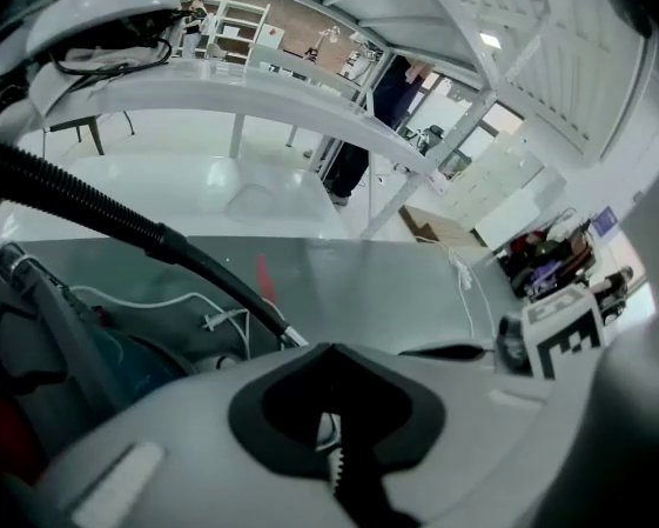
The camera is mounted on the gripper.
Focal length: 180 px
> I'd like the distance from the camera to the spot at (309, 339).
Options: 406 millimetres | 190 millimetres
406 millimetres
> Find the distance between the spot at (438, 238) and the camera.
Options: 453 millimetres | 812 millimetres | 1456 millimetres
1456 millimetres
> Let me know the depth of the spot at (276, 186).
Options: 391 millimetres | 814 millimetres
814 millimetres
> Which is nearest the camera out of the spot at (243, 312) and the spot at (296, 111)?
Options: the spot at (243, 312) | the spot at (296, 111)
the spot at (296, 111)
